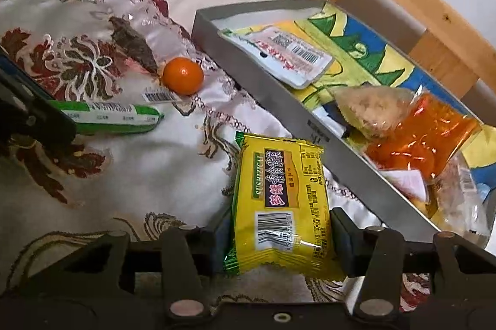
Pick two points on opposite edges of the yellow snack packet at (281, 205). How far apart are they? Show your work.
Actual size ≈ 4.4 cm
Edges: (232, 203), (328, 207)
Size in pixels = √((328 - 232)² + (207 - 203)²) = 96 px
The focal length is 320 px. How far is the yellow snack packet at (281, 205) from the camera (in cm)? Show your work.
Depth = focal length · actual size / size in pixels = 320 · 4.4 / 96 = 14.7 cm
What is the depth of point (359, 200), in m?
0.259
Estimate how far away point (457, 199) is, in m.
0.238
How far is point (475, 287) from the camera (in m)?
0.057
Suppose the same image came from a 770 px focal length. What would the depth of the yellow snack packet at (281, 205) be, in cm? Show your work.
Depth = focal length · actual size / size in pixels = 770 · 4.4 / 96 = 35.3 cm
